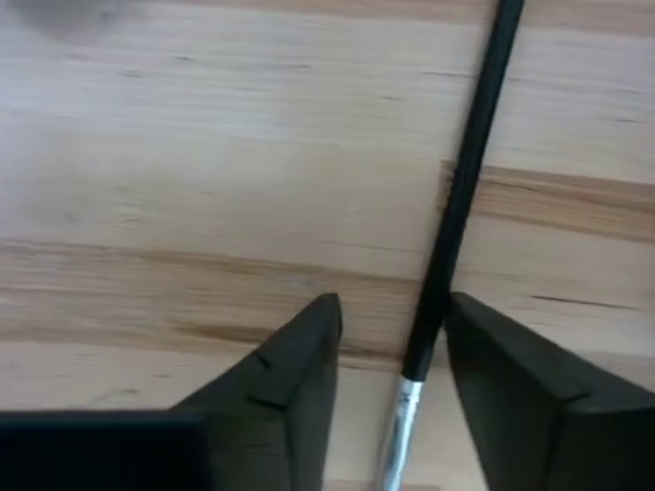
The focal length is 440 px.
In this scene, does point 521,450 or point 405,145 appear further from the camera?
point 405,145

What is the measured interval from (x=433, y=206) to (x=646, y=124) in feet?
0.161

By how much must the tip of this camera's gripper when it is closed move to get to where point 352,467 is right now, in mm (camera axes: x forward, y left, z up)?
(6, 11, -40)

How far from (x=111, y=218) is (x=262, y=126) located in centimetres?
4.0

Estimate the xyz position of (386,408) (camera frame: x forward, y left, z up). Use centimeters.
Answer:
(11.0, -1.5, -4.0)

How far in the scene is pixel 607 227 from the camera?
0.096 metres

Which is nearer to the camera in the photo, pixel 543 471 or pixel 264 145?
pixel 543 471

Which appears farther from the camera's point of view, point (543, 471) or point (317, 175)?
point (317, 175)

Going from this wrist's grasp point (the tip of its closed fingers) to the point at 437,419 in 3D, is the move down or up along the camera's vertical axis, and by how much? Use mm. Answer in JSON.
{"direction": "down", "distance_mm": 26}

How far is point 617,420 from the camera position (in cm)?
4.6

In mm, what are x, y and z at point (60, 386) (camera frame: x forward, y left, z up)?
(112, 64, -34)

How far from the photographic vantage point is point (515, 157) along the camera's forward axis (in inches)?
3.68

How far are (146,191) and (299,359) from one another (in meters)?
0.053

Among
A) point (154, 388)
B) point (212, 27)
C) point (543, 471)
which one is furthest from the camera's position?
point (154, 388)

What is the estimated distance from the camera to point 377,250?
0.328 ft

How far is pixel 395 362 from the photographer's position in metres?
0.107

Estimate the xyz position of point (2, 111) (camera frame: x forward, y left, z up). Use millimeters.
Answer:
(96, 68, 28)

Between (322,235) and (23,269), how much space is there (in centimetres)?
6.8

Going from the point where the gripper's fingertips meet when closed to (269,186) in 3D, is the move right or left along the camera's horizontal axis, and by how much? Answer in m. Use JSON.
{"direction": "left", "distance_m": 0.030}

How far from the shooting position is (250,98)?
0.093 metres

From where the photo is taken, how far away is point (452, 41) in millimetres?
89

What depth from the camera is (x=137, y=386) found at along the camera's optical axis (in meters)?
0.111

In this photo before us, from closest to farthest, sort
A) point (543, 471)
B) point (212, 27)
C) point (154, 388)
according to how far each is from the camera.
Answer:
point (543, 471) < point (212, 27) < point (154, 388)

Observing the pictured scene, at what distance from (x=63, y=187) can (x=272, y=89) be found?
0.165 ft

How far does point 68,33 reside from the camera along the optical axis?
0.302 feet

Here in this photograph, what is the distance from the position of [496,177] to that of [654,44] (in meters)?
0.042

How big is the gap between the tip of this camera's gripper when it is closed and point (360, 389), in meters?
0.020
